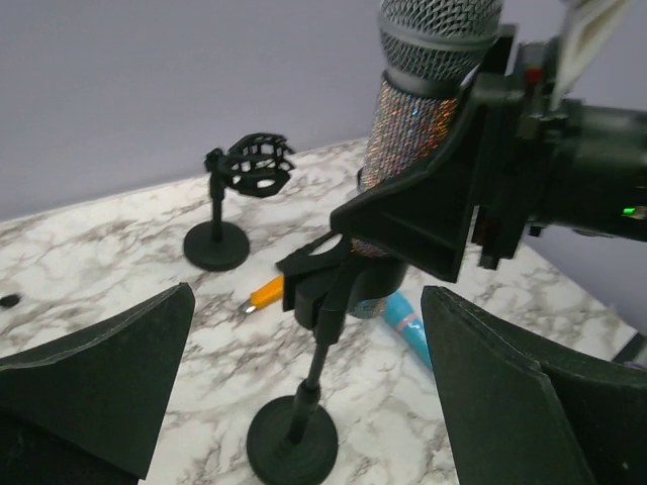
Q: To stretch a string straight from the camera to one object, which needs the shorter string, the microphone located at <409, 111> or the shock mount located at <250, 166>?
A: The microphone.
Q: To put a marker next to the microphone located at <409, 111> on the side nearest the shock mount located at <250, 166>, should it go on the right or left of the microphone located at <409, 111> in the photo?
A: Left.
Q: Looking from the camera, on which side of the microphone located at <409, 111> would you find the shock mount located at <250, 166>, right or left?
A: Left.
